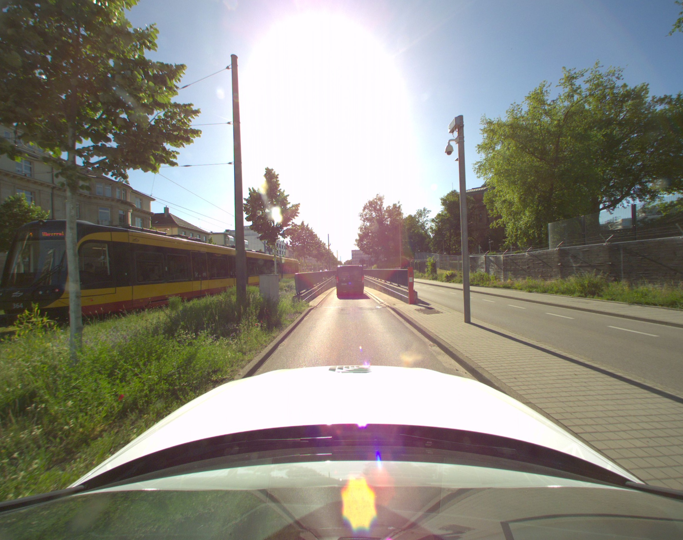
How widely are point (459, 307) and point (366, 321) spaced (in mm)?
4139

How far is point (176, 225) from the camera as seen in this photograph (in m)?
55.7

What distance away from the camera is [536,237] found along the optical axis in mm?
31114

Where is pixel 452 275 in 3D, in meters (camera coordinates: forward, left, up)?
(25.50, -10.57, -0.65)

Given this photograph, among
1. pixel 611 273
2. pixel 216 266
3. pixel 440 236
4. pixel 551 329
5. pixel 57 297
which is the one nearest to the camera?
pixel 551 329

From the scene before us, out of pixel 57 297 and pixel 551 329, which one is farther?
pixel 57 297

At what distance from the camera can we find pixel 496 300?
12.1m

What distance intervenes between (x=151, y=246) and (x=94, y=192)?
8325mm

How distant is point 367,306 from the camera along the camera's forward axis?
11.7 metres

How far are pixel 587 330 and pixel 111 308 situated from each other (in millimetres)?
13960

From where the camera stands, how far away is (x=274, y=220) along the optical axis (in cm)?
1329

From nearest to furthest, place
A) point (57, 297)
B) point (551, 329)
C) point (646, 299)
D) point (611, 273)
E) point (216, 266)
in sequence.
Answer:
point (551, 329) → point (57, 297) → point (646, 299) → point (611, 273) → point (216, 266)

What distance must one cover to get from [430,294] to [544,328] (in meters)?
9.28

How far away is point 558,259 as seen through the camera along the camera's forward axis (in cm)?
1377

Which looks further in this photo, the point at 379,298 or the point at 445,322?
the point at 379,298

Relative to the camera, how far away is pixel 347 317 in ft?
29.0

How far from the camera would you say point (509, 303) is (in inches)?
428

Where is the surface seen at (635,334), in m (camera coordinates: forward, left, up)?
(5.58, -6.31, -1.43)

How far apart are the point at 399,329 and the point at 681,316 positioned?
775 cm

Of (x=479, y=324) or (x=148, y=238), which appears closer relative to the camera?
(x=479, y=324)

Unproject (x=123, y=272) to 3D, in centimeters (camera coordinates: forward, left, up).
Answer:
(953, 829, -16)

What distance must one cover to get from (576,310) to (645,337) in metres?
3.91

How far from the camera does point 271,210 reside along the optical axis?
12953mm
